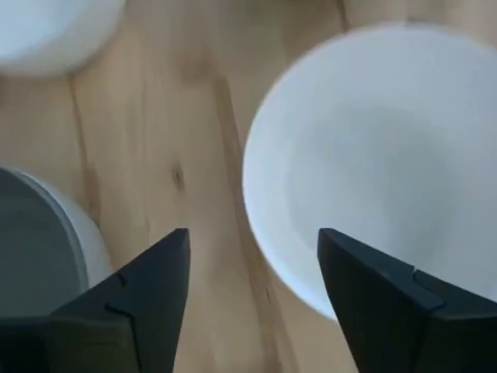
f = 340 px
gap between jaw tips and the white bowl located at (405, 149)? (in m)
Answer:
0.164
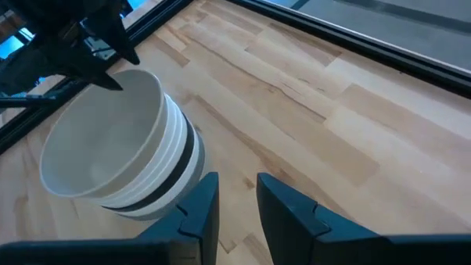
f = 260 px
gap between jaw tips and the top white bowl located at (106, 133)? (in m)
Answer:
0.291
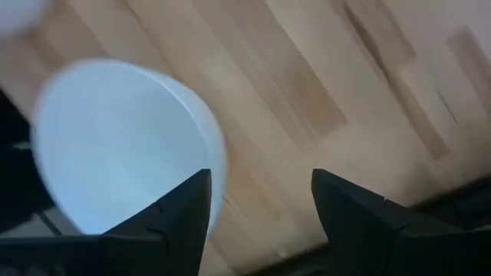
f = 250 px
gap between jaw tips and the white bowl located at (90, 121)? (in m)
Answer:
0.161
